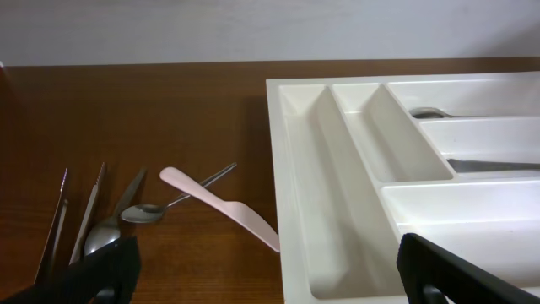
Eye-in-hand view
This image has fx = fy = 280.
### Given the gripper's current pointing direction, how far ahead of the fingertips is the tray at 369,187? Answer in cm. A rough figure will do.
About 15 centimetres.

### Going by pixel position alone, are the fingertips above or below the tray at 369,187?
Below.

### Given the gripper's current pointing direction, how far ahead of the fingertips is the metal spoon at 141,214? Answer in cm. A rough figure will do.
About 15 centimetres.

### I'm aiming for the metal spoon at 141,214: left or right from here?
Left.

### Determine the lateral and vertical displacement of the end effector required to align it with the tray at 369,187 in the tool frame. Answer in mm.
95 millimetres to the right; 72 millimetres down.

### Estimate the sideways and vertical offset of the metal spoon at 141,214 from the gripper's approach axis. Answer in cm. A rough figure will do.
13 centimetres to the left; 11 centimetres down.

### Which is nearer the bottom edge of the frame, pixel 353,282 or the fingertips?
Pixel 353,282.

